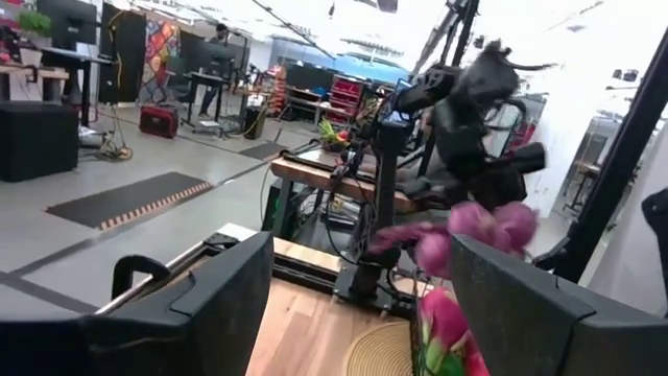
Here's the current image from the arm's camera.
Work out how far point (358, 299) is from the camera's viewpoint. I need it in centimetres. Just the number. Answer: 70.5
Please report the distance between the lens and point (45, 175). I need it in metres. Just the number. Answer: 2.855
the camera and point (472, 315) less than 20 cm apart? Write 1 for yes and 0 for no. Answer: 1
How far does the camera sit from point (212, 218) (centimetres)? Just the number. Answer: 285.5
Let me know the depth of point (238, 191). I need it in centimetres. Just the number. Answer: 360.8
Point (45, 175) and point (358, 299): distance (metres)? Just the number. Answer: 3.340
